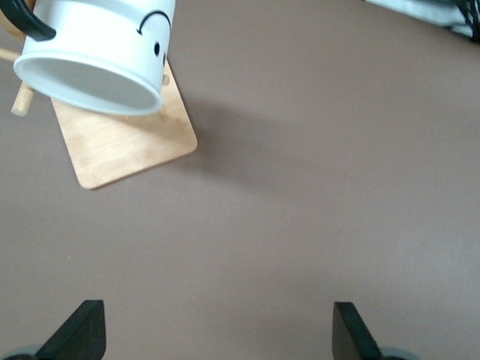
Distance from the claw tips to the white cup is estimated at 18.3 cm.
